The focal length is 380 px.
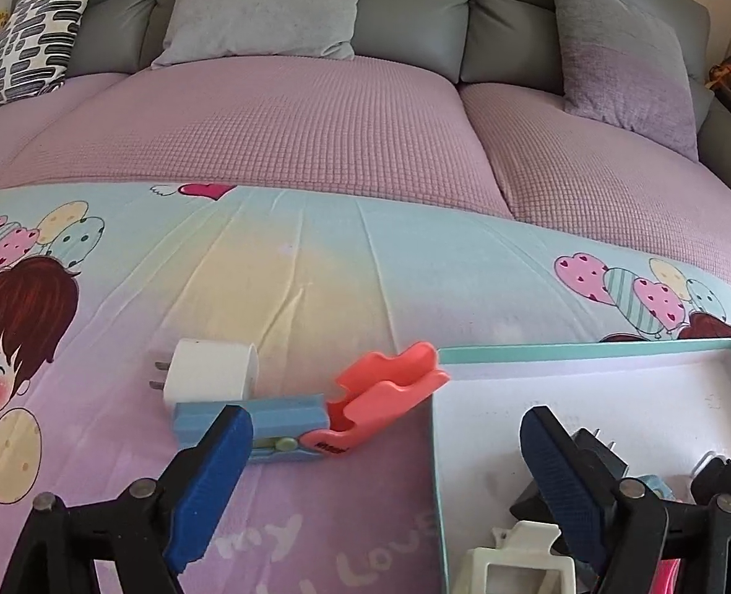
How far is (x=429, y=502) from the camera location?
0.161 m

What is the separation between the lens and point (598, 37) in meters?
0.527

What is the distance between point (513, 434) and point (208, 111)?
0.480 metres

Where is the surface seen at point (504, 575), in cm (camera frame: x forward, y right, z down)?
(11.7, 5.5, 11.4)

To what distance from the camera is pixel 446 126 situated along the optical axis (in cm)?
46.9

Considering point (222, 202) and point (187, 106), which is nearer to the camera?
point (222, 202)

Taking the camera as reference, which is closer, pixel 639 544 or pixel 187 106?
pixel 639 544

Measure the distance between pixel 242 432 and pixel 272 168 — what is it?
0.301 metres

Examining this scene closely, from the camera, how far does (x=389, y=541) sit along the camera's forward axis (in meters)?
0.148

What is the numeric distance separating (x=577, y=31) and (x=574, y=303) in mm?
675

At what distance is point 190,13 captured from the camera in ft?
1.723

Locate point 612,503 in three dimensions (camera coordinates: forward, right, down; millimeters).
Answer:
(60, 53, 44)

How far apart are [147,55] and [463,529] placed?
1085mm

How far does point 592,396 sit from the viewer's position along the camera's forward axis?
0.649 feet

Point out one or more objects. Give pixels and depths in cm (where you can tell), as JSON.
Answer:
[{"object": "white charger plug", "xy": [209, 371], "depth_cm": 17.2}, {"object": "white hair clip", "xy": [516, 575], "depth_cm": 11.8}, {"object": "black plug", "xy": [601, 449]}, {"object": "teal-rimmed box", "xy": [571, 349], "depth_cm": 18.9}]

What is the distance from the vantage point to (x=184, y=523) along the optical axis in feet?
0.210

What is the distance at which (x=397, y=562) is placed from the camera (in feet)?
0.464

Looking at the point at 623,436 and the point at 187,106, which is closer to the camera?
the point at 623,436
